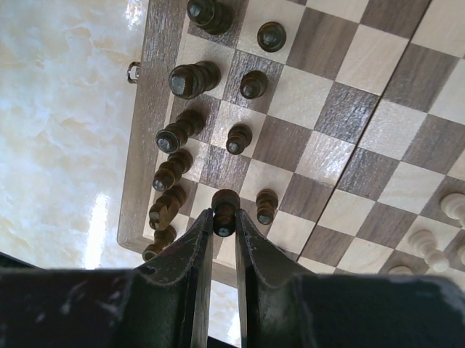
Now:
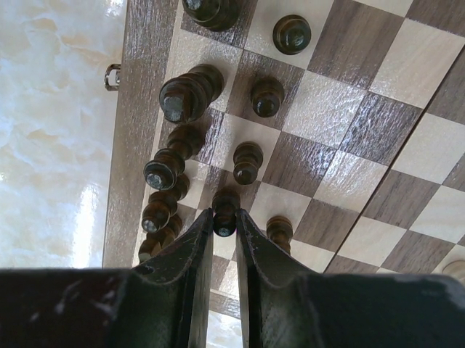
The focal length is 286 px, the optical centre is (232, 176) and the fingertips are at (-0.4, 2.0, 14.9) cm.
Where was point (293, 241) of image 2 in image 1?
[279, 212]
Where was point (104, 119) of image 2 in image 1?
[125, 109]
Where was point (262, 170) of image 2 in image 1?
[251, 148]
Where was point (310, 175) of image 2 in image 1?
[292, 152]
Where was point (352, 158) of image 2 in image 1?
[325, 138]
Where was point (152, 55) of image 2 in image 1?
[165, 54]
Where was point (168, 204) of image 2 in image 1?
[175, 171]
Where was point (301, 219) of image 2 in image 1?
[285, 191]
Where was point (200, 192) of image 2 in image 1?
[201, 168]
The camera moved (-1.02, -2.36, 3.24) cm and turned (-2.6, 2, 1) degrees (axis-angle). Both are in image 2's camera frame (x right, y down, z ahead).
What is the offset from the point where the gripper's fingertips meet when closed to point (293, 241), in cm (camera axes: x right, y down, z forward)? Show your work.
In image 1: (279, 212)
Lens distortion: small
With the camera's turn undone = (279, 212) rotated by (2.6, -2, -1) degrees = (269, 198)
Disparity in y = 198 - 241 = -43 px
Pixels from centre = 198 - 176 = 22 px
Depth = (focal length × move down - pixels from centre × move ahead) / disparity = (286 × (-2.36) - 22 × 3.24) / (-43) = (-674.96 - 71.28) / (-43) = -746.24 / (-43) = 17.4 cm
Right of the camera = (x - centre x) × depth / focal length = (293 - 232) × 17.4 / 286 = 3.7 cm
Down from the camera = (y - centre y) × depth / focal length = (241 - 176) × 17.4 / 286 = 4.0 cm
From the fingertips = (right, down, depth) - fingertips = (3.7, 4.0, 17.4) - (-0.4, 2.0, 14.9) = (4.1, 2.0, 2.5) cm
Between the fingers? no
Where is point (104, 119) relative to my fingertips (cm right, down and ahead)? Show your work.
In image 1: (125, 109)
Lens distortion: small
With the camera's turn undone = (125, 109) rotated by (2.6, -2, -1) degrees = (111, 96)
Disparity in y = 96 - 119 = -23 px
Pixels from centre = 96 - 176 = -80 px
Depth = (focal length × move down - pixels from centre × move ahead) / disparity = (286 × (-2.36) - (-80) × 3.24) / (-23) = (-674.96 - (-259.2)) / (-23) = -415.76 / (-23) = 18.1 cm
Right of the camera = (x - centre x) × depth / focal length = (104 - 232) × 18.1 / 286 = -8.1 cm
Down from the camera = (y - centre y) × depth / focal length = (119 - 176) × 18.1 / 286 = -3.6 cm
From the fingertips = (right, down, depth) - fingertips = (-8.1, -3.6, 18.1) - (-0.4, 2.0, 14.9) = (-7.7, -5.6, 3.2) cm
Between the fingers? no
